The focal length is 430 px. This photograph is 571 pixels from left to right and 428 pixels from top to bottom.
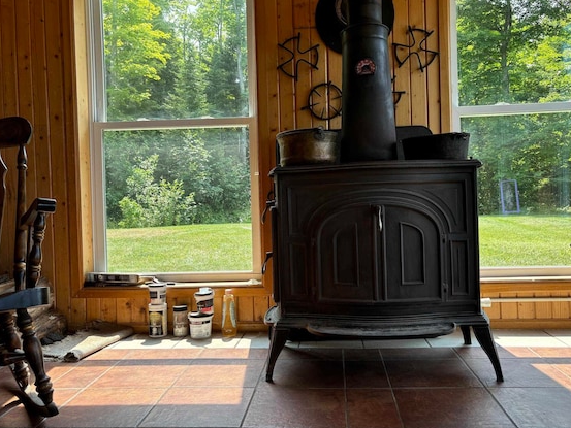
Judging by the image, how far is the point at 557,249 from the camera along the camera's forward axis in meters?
2.55

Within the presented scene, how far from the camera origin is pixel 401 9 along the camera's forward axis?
2.45 metres

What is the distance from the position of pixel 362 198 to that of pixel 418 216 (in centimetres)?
25

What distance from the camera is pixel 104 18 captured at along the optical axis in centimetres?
272

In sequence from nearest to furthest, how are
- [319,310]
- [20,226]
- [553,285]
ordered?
[20,226] → [319,310] → [553,285]

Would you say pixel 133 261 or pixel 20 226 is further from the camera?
pixel 133 261

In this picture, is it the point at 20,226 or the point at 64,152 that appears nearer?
the point at 20,226

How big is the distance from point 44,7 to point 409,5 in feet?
7.04

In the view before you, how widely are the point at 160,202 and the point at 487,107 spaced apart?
2.07m

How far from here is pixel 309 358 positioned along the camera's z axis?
84.6 inches

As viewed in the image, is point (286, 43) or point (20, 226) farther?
point (286, 43)

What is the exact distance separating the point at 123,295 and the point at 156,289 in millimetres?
253

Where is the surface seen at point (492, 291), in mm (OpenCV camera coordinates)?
(1176, 440, 2465)

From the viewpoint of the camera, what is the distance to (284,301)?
6.34 feet

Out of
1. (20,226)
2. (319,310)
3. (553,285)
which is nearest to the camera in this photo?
(20,226)

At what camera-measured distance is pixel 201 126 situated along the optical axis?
268 cm

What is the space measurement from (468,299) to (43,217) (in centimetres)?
172

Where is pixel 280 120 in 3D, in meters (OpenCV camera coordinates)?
(-0.03, -0.54, 2.50)

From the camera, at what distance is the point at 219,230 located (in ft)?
8.93

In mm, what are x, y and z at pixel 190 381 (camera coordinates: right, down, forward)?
(-410, 722, 1901)

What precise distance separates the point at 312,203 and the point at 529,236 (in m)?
1.50

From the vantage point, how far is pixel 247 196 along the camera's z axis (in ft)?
8.84

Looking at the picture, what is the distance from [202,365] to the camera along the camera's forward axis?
82.0 inches
